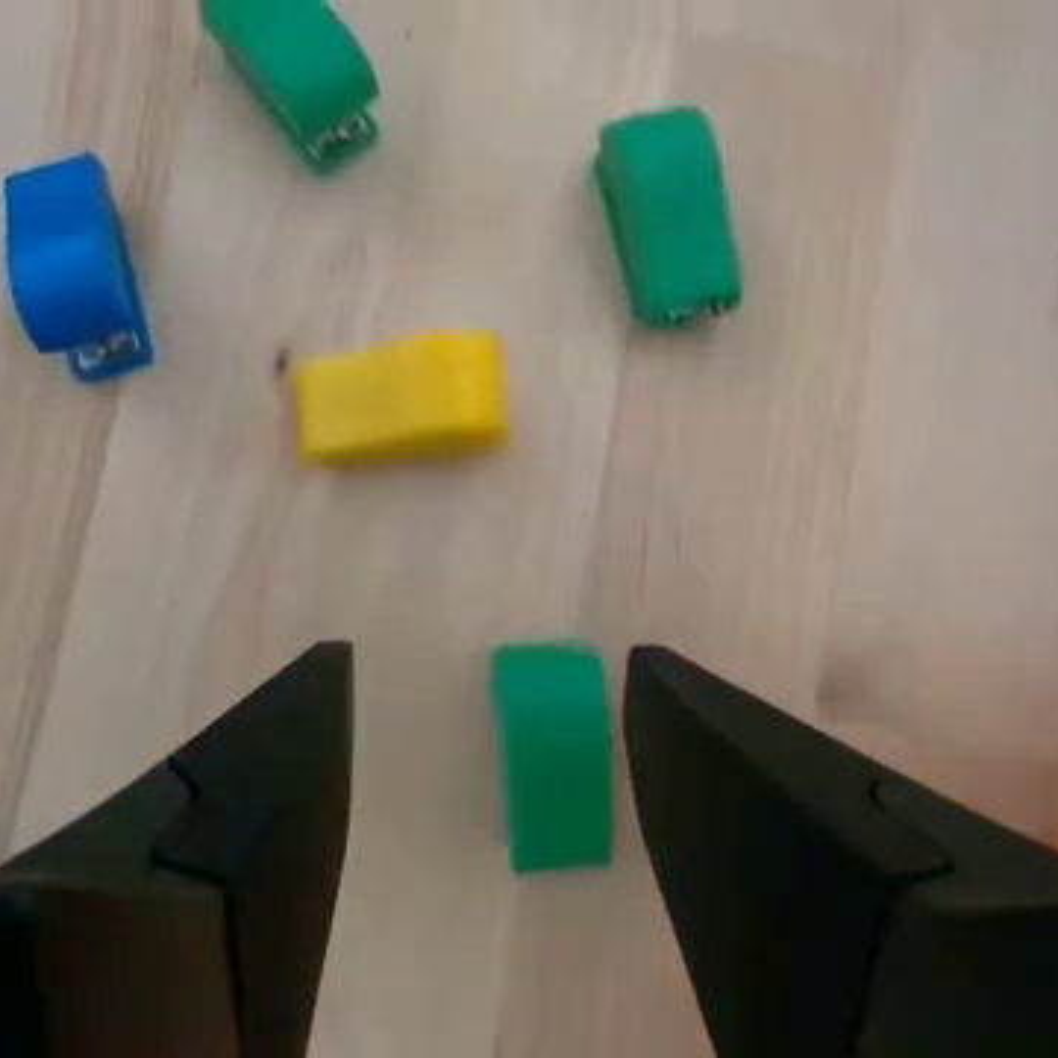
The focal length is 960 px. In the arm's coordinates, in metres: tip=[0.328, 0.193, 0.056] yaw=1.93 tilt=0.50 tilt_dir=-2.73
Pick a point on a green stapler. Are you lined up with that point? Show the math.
Green stapler: at (553, 753)
Spot straight below the gripper: (476, 681)
Gap right in the picture ≈ 0.012 m
Gap up in the picture ≈ -0.012 m
Picture right, in the arm's axes = (cos(yaw), sin(yaw)) = (cos(1.93), sin(1.93)) = (-0.352, 0.936)
Picture up, in the arm's axes = (-sin(yaw), cos(yaw)) = (-0.936, -0.352)
Move = gap right * picture right + gap up * picture up = 0.012 * (-0.352, 0.936) + (-0.012) * (-0.936, -0.352) = (0.007, 0.015) m
Target = tip + move = (0.328, 0.193) + (0.007, 0.015) = (0.335, 0.208) m
Length of the move = sqrt(0.007^2 + 0.015^2) = 0.017 m
Lined up (within 0.02 m)? 0.017 < 0.02, so yes
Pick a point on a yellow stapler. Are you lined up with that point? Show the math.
Yellow stapler: at (401, 398)
Spot straight below the gripper: (476, 681)
Gap right in the picture ≈ -0.013 m
Gap up in the picture ≈ 0.047 m
Picture right, in the arm's axes = (cos(yaw), sin(yaw)) = (cos(1.93), sin(1.93)) = (-0.352, 0.936)
Picture up, in the arm's axes = (-sin(yaw), cos(yaw)) = (-0.936, -0.352)
Move = gap right * picture right + gap up * picture up = -0.013 * (-0.352, 0.936) + 0.047 * (-0.936, -0.352) = (-0.039, -0.029) m
Target = tip + move = (0.328, 0.193) + (-0.039, -0.029) = (0.289, 0.164) m
Length of the move = sqrt((-0.039)^2 + (-0.029)^2) = 0.049 m
Lined up (within 0.02 m)? 0.049 >= 0.02, so no
